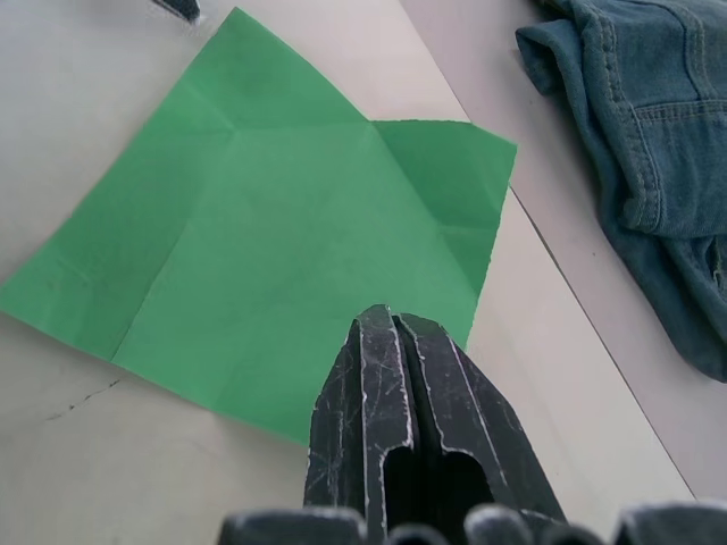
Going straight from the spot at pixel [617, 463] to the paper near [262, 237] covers 20.2 centimetres.
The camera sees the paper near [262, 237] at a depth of 16.8 centimetres.
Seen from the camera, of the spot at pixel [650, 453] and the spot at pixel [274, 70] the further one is the spot at pixel [650, 453].
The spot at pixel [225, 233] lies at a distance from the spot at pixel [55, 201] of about 5.4 centimetres.
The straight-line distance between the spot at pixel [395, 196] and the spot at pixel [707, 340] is 21.4 centimetres.
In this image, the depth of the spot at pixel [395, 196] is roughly 20.3 centimetres.
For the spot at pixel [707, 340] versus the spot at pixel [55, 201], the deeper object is the spot at pixel [707, 340].
